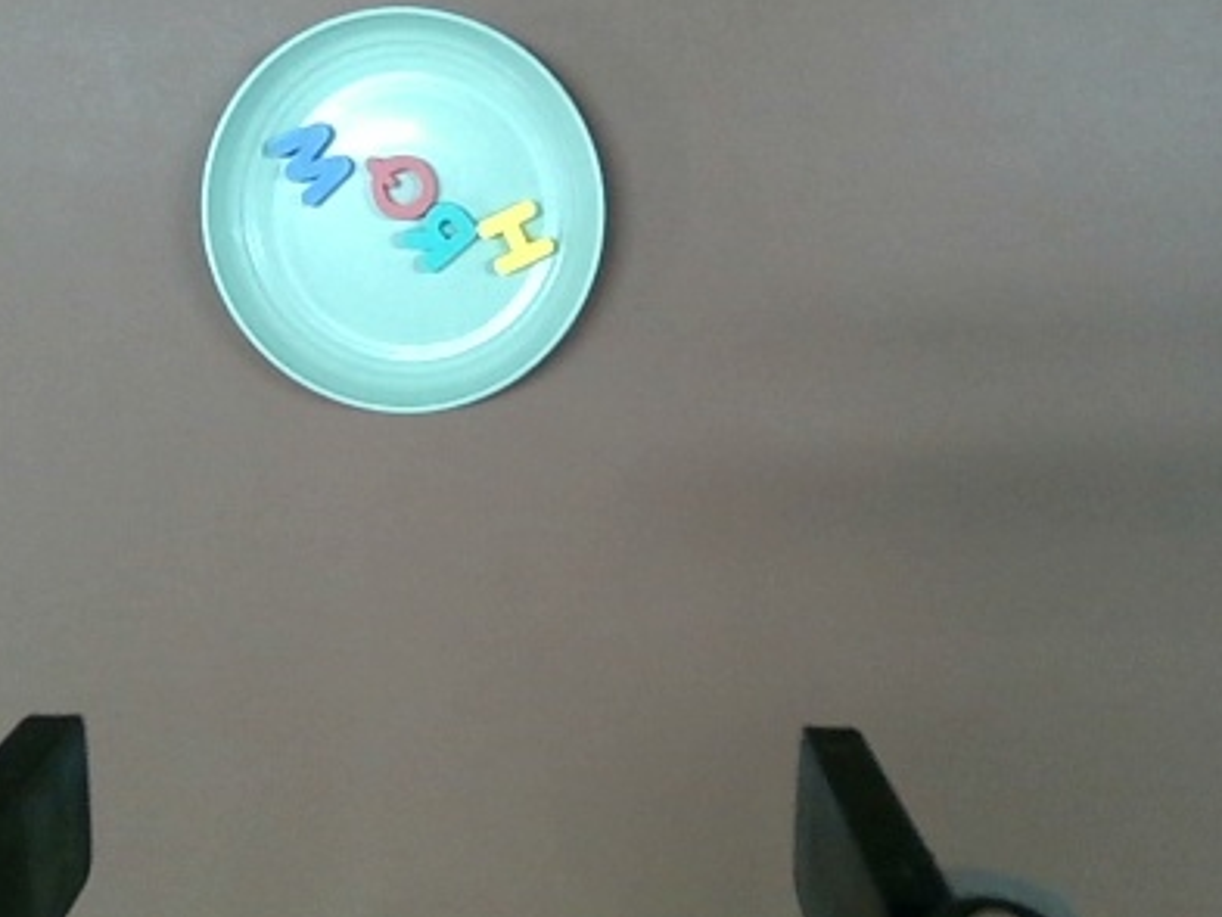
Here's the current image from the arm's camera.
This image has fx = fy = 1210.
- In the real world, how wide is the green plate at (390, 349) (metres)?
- Approx. 0.202 m.
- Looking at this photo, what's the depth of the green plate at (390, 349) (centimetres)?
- Approx. 62.2 cm.
